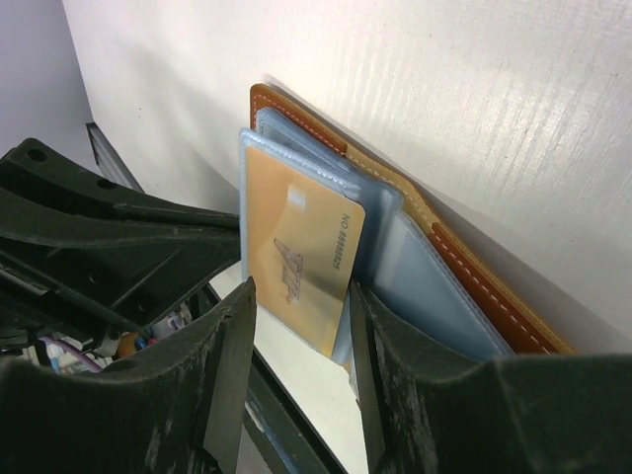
If I want to set a napkin beside the wallet near <413, 262> on the side facing the tan-gold credit card near <303, 229>, which side of the wallet near <413, 262> is that in the image, left or right? Return JSON.
Answer:
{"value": "left"}
Which edge should a side-to-side scan start from, left or right, if the wallet near <413, 262> is meant to come after the tan-gold credit card near <303, 229>? Return JSON.
Answer:
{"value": "left"}
